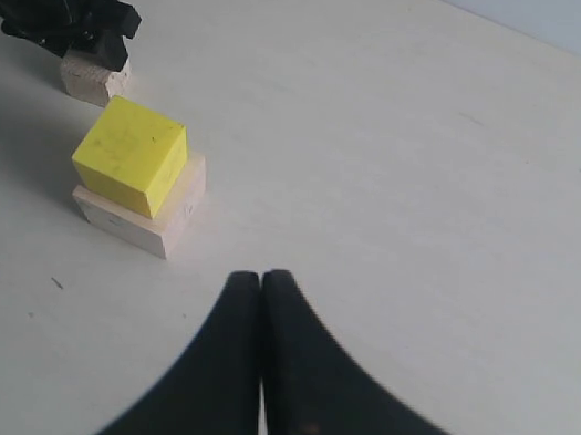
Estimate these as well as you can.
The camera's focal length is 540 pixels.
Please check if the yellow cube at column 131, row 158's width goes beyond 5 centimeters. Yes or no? Yes
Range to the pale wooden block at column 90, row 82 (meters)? 0.540 meters
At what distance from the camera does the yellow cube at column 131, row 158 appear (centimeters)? 39.4 centimeters
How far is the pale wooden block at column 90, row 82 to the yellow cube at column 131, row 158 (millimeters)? 179 millimeters
